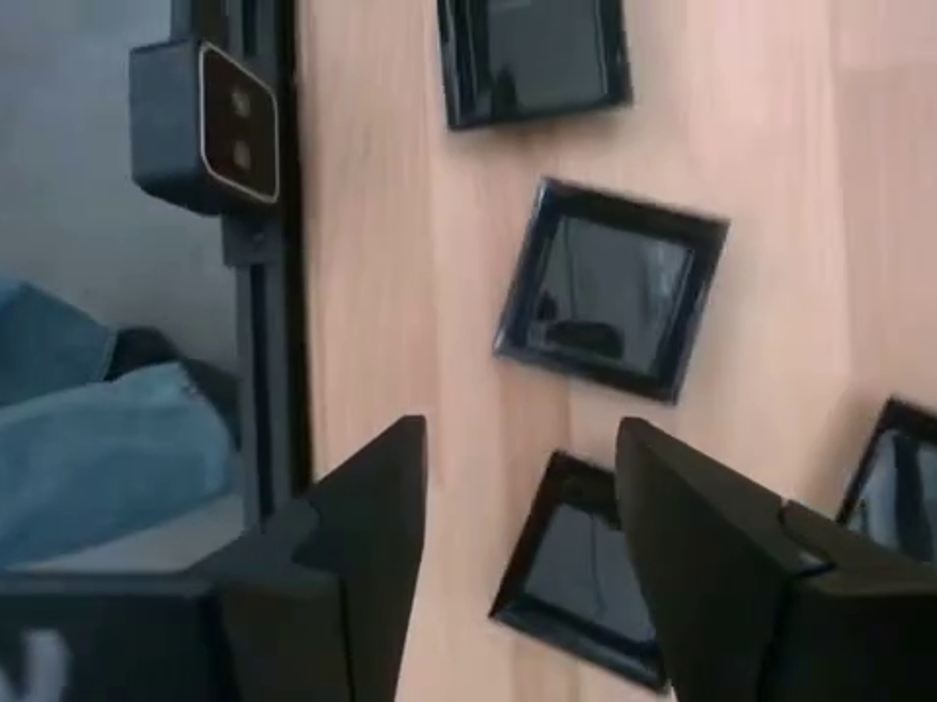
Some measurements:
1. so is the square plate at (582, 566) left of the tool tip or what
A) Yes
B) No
B
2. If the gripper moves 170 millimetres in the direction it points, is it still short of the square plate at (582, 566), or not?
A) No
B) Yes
A
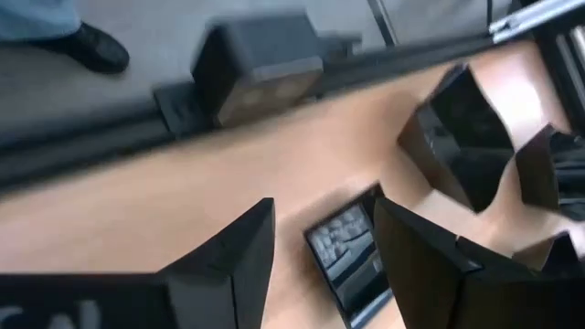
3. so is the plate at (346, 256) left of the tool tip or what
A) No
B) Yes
A
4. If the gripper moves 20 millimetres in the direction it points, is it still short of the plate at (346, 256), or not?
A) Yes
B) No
A
